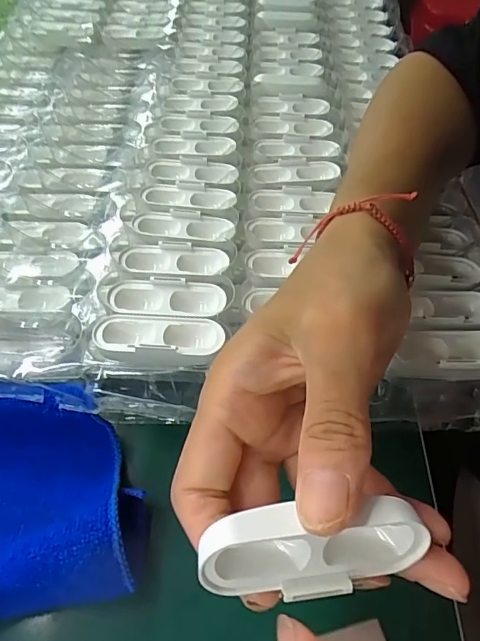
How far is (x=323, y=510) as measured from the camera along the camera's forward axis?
125 millimetres

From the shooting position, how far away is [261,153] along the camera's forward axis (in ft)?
1.181

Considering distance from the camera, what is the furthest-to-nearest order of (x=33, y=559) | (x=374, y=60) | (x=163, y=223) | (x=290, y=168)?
(x=374, y=60)
(x=290, y=168)
(x=163, y=223)
(x=33, y=559)

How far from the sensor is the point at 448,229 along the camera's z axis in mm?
310

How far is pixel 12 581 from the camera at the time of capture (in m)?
0.200

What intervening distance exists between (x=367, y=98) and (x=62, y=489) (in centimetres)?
39.3

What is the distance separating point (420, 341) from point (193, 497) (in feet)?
0.497

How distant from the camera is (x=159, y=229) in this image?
30.8 cm

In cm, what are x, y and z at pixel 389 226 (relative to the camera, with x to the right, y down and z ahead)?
(6.2, -3.9, 19.3)

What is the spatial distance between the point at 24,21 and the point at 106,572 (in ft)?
1.765

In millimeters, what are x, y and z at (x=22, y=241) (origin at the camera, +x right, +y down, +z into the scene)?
(-145, -52, 311)

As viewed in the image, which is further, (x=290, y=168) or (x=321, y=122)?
(x=321, y=122)

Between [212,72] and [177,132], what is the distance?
0.340 feet

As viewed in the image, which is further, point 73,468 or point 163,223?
point 163,223

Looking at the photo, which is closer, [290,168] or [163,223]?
[163,223]

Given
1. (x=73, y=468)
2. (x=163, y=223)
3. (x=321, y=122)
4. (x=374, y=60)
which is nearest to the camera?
(x=73, y=468)

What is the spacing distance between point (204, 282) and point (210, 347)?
0.158 feet

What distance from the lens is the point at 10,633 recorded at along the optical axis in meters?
0.221

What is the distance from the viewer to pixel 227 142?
14.24 inches

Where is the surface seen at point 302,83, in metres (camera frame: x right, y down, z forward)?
(0.055, -0.211, 0.416)

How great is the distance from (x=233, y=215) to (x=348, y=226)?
0.137 metres

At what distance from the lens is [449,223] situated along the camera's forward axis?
0.312 m

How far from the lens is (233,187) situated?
0.332 m
